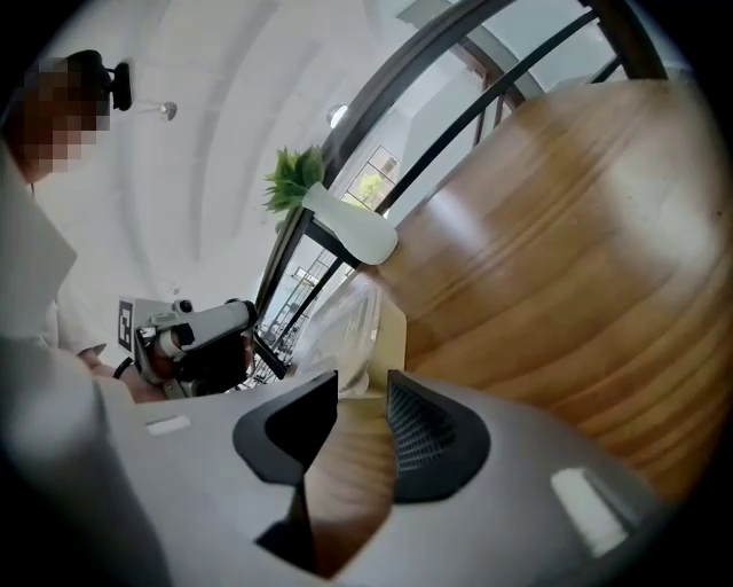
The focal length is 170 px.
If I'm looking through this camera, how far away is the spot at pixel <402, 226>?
The depth is 39.8 cm.
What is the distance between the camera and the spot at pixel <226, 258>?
The spot at pixel <226, 258> sits about 425.4 cm away.
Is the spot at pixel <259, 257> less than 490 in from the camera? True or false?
true
